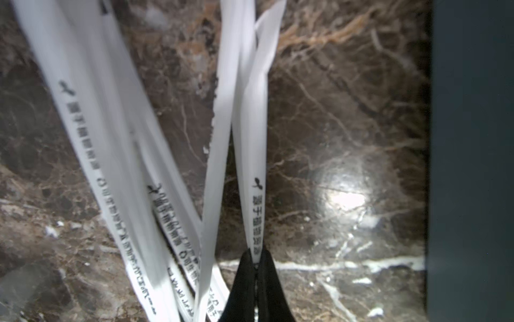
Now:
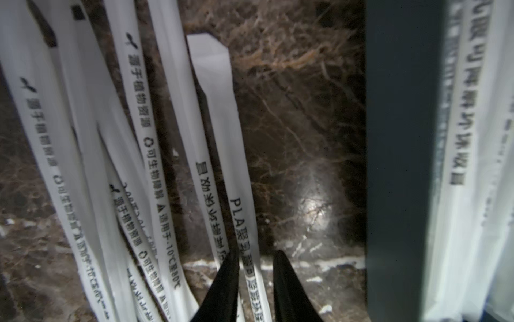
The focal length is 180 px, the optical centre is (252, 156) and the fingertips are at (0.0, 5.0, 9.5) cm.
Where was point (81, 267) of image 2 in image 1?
[128, 265]
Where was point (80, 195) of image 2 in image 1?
[123, 197]
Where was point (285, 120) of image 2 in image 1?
[326, 104]
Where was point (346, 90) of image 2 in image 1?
[403, 61]
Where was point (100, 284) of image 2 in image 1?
[146, 282]
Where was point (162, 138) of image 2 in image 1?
[191, 136]
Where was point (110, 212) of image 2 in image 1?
[147, 214]
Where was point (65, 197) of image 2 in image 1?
[109, 199]
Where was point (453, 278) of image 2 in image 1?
out of view
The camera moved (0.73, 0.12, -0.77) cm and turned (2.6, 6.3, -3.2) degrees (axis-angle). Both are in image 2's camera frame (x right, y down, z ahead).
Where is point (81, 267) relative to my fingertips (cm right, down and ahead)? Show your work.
In image 1: (128, 265)
Lens distortion: small
With the camera's turn undone = (128, 265) rotated by (-2.6, -6.3, 3.2) degrees = (85, 279)
Disparity in y = 279 - 267 = 12 px
Pixels from centre = 279 - 156 = 123 px
Depth = (focal length · move down - pixels from centre · move ahead) / disparity = (180 · 0.12 - 123 · (-0.77)) / 12 = (21.6 - (-94.71)) / 12 = 116.31 / 12 = 9.7 cm
Right of the camera ≈ -9.2 cm
Down from the camera ≈ 5.6 cm
From the fingertips = (right, down, depth) - fingertips = (-9.2, 5.6, 9.7) - (0.0, 5.0, 9.5) = (-9.2, 0.6, 0.2) cm
Would closing now pinch that exact spot? no
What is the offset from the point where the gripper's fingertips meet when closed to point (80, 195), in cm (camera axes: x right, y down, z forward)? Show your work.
In image 1: (123, 197)
Lens distortion: small
With the camera's turn undone = (123, 197) rotated by (-2.6, -6.3, 3.2) degrees = (86, 201)
Disparity in x = 86 - 80 = 6 px, too small to triangulate
Estimated depth ≈ 8.3 cm
Right of the camera = (x - centre x) · depth / focal length = (80 - 252) · 8.3 / 180 = -7.9 cm
Down from the camera = (y - centre y) · depth / focal length = (195 - 156) · 8.3 / 180 = 1.8 cm
From the fingertips = (right, down, depth) - fingertips = (-7.9, 1.8, 8.3) - (0.0, 5.0, 9.5) = (-7.9, -3.2, -1.2) cm
Would closing now pinch that exact spot? no
